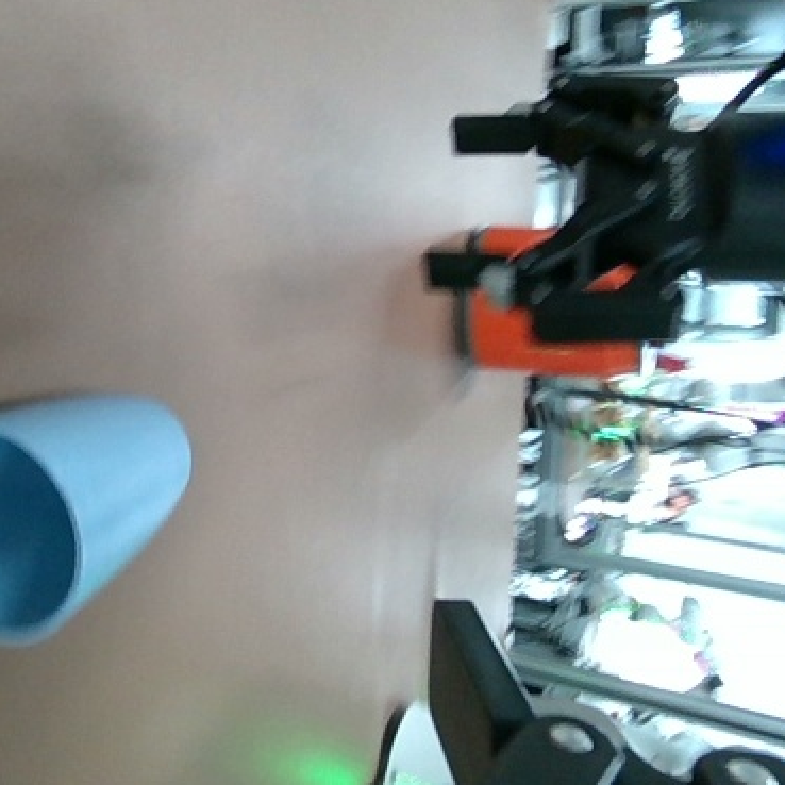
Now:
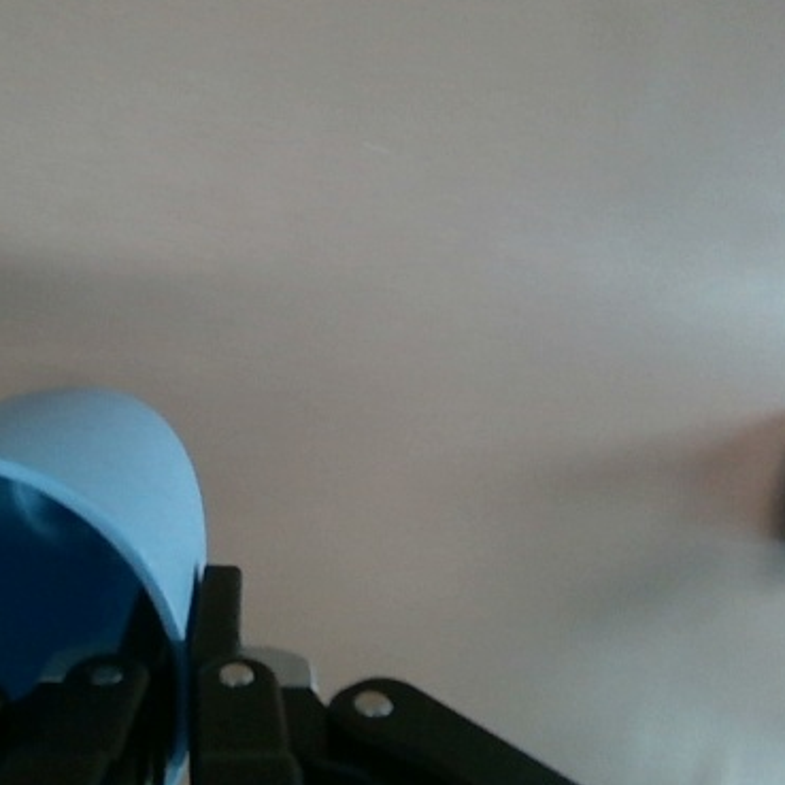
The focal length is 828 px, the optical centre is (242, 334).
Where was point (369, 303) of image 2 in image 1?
[57, 96]
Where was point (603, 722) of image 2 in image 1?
[342, 536]
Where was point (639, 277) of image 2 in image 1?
[317, 97]
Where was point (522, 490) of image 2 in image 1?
[243, 312]
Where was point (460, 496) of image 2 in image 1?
[185, 320]
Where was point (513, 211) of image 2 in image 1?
[194, 10]
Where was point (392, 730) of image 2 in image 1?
on the gripper
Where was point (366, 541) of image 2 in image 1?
[97, 372]
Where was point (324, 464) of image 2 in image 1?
[36, 285]
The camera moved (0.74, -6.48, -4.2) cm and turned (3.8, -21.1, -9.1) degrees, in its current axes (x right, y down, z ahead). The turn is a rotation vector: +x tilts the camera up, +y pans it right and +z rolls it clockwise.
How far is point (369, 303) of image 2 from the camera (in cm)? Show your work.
In image 1: (57, 96)
Lens distortion: small
Without the rotation = (57, 96) rotated by (-3.8, 21.1, 9.1) degrees = (400, 154)
Parallax in y = 154 - 303 = -149 px
Pixels from centre = 154 - 334 = -180 px
Depth = (focal length · move down - pixels from centre · move ahead) / parallax = (828 · (-6.48) - (-180) · (-4.2)) / (-149) = (-5365.44 - 756) / (-149) = -6121.44 / (-149) = 41.1 cm
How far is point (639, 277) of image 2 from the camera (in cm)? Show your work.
In image 1: (317, 97)
Lens distortion: small
Without the rotation = (317, 97) rotated by (-3.8, 21.1, 9.1) degrees = (683, 174)
Parallax in y = 174 - 277 = -103 px
Pixels from centre = 174 - 334 = -160 px
Depth = (focal length · move down - pixels from centre · move ahead) / parallax = (828 · (-6.48) - (-160) · (-4.2)) / (-103) = (-5365.44 - 672) / (-103) = -6037.44 / (-103) = 58.6 cm
